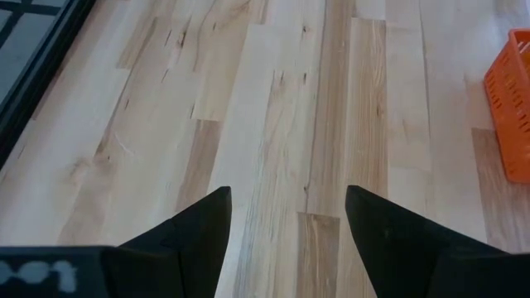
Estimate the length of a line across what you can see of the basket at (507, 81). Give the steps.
Physical size ≈ 13.2 cm
Edge pixels: (507, 43), (507, 177)
Size in the image = 177 - 43 = 134 px
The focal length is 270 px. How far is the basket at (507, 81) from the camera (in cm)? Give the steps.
Distance from the camera = focal length * physical size / size in the image = 270 * 13.2 / 134 = 26.6 cm
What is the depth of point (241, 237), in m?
0.25
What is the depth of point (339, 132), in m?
0.29
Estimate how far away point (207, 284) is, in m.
0.08
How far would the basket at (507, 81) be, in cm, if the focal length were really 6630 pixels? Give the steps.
Distance from the camera = focal length * physical size / size in the image = 6630 * 13.2 / 134 = 653.1 cm
